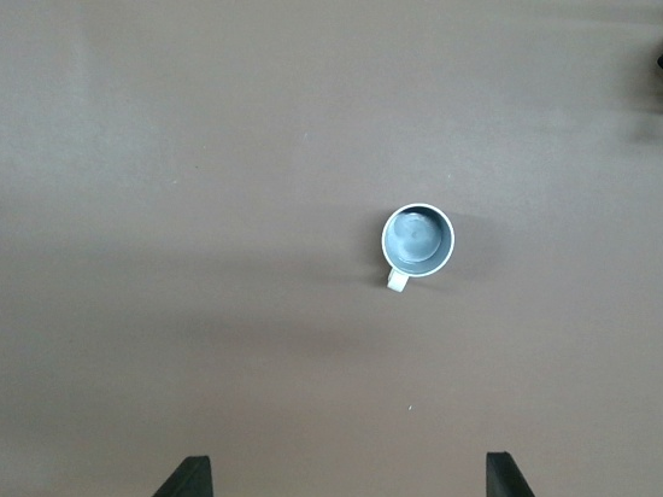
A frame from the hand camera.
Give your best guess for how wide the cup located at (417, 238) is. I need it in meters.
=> 0.091 metres
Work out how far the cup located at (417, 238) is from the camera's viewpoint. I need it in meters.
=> 0.620 metres
